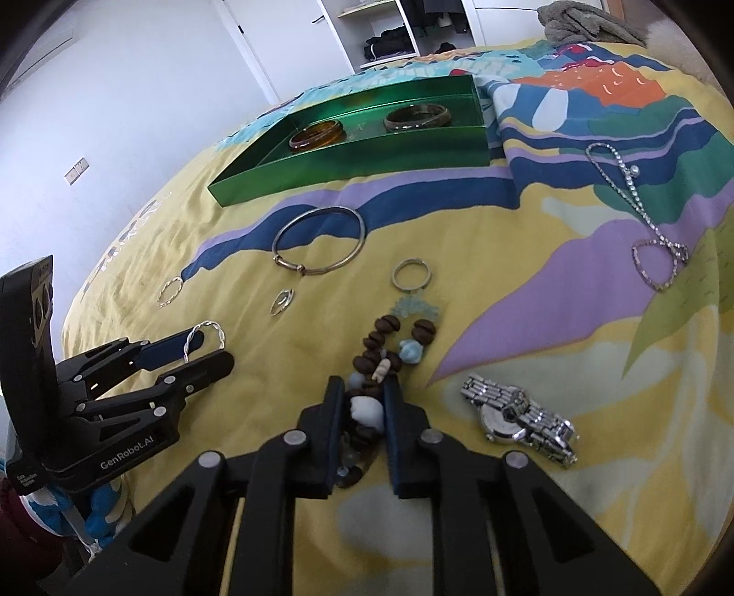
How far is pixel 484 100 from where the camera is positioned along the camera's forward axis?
25.0 cm

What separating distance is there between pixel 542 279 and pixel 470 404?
0.212 ft

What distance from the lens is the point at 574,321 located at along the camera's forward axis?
9.2 centimetres

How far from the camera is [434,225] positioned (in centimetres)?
15.8

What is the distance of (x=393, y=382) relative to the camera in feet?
0.346

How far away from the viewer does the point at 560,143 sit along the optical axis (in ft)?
0.495

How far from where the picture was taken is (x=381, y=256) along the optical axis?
161 millimetres

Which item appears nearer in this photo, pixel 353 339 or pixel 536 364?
pixel 536 364

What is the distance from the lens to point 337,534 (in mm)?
80

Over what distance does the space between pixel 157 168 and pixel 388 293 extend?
6.789ft

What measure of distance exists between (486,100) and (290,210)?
0.272 meters

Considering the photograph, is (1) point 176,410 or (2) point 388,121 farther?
(2) point 388,121

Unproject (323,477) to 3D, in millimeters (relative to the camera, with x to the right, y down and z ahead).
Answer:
(-10, 44, 63)

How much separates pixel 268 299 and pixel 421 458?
0.140 metres

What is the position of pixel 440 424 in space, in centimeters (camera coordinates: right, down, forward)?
(2.9, 4.3, 9.5)

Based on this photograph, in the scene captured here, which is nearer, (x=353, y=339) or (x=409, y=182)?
(x=353, y=339)

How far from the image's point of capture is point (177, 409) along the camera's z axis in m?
0.119

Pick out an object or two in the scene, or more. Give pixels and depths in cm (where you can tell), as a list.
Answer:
- beaded bracelet (386, 349)
- chain (642, 216)
- watch (519, 420): 8.3 cm
